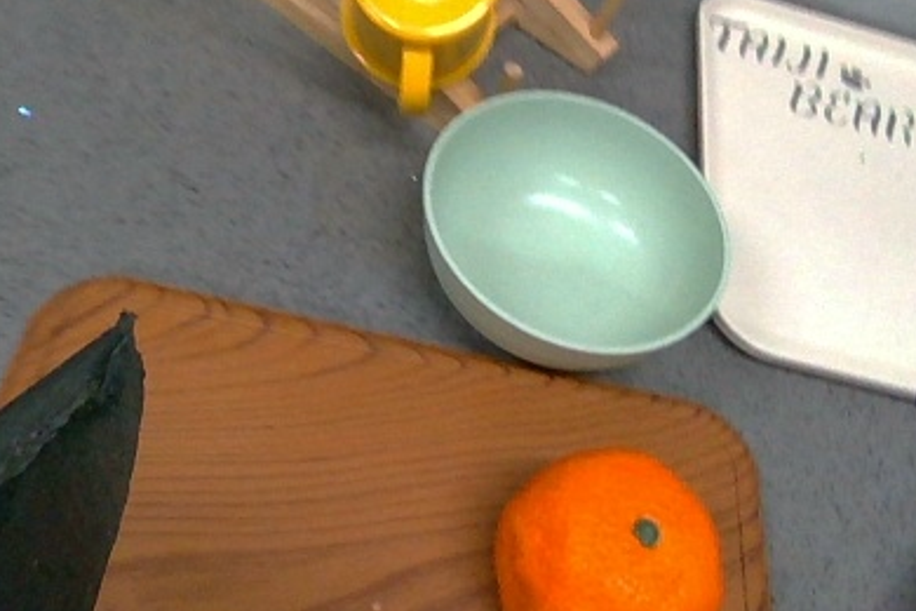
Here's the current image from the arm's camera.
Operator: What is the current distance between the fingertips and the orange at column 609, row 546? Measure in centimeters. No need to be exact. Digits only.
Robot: 21
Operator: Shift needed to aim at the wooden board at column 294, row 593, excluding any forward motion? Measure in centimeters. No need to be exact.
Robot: 6 left, 21 down
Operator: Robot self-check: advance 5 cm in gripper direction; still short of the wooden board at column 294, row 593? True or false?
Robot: True.
